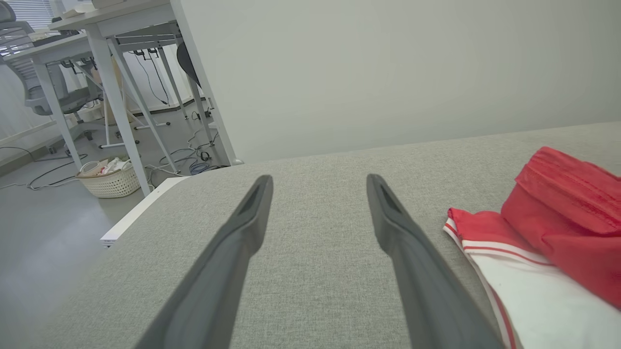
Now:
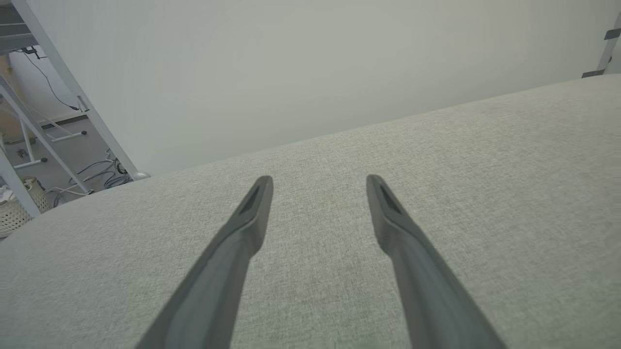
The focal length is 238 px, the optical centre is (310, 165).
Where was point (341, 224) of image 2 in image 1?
[413, 196]
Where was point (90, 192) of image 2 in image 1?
[178, 172]
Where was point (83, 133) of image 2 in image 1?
[167, 123]
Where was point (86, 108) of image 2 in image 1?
[212, 107]
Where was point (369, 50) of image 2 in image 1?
[435, 82]
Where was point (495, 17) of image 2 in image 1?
[550, 62]
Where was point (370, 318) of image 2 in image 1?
[431, 236]
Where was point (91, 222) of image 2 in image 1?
[243, 181]
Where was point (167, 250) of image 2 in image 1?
[305, 199]
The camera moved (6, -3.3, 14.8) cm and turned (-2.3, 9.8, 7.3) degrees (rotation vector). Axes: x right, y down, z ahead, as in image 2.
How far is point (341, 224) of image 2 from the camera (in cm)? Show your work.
In image 1: (413, 196)
Lens distortion: small
With the camera's turn undone = (413, 196) rotated by (2.3, -9.8, -7.3) degrees = (370, 175)
Shift in y = 175 - 224 = -49 px
Pixels from centre = 175 - 165 = 10 px
Depth = (focal length × move down - pixels from centre × move ahead) / shift = (238 × (-3.3) - 10 × 14.8) / (-49) = (-785.4 - 148) / (-49) = -933.4 / (-49) = 19.0 cm
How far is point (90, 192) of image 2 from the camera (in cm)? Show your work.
In image 1: (178, 172)
Lens distortion: too large to triangulate
Estimated depth ≈ 109.3 cm
